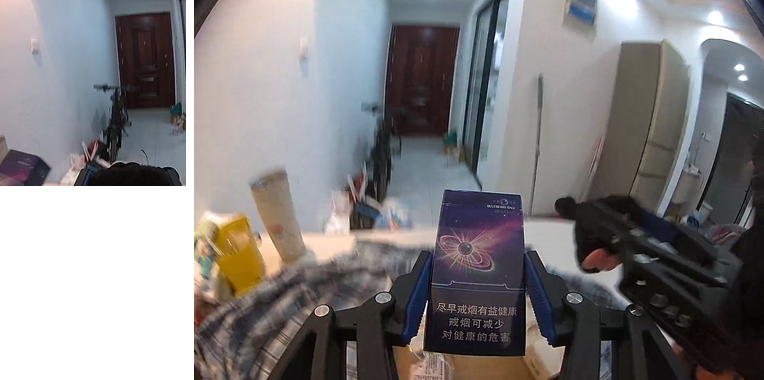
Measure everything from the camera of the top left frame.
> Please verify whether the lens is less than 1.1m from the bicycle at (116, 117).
No
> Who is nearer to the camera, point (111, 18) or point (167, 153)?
point (167, 153)
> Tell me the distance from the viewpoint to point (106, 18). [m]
3.29
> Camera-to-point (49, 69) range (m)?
1.54
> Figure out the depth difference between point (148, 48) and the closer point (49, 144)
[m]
2.42
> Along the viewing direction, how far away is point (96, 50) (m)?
2.73
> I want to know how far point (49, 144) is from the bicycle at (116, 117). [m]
1.20
